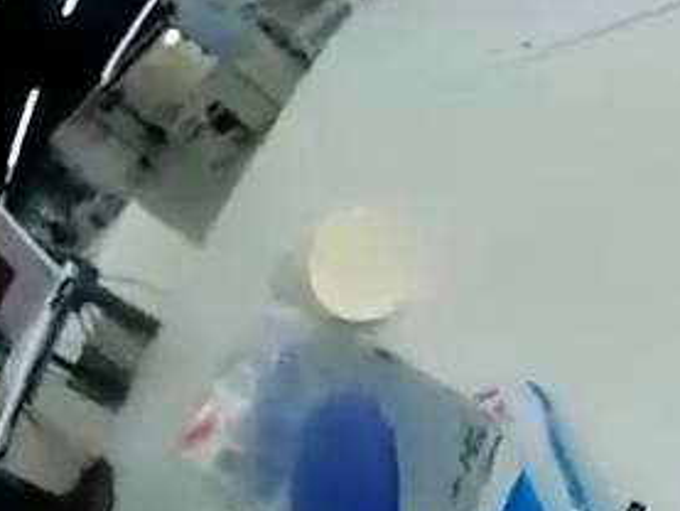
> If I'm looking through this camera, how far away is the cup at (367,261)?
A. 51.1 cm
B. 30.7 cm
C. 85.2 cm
B
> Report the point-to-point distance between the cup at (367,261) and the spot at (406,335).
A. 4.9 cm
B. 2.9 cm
A
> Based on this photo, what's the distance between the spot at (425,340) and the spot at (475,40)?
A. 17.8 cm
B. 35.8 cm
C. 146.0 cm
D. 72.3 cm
B
